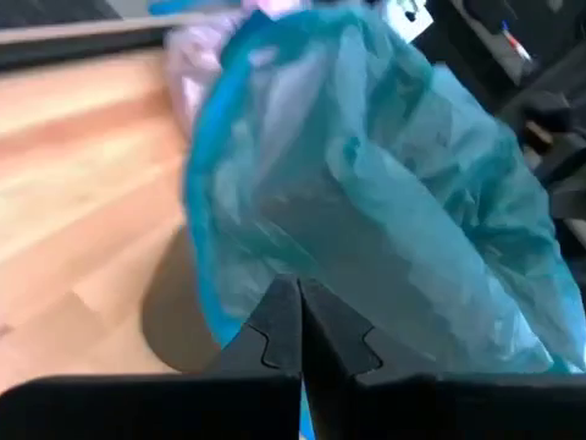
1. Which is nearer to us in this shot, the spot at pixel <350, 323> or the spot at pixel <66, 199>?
the spot at pixel <350, 323>
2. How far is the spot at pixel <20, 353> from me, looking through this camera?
0.239 metres
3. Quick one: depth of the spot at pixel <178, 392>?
0.033 metres
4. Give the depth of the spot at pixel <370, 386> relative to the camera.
0.054 metres
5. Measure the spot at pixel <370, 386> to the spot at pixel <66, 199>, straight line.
0.322 metres
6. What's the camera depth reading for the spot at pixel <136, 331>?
0.298 metres
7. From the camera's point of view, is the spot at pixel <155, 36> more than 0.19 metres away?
yes
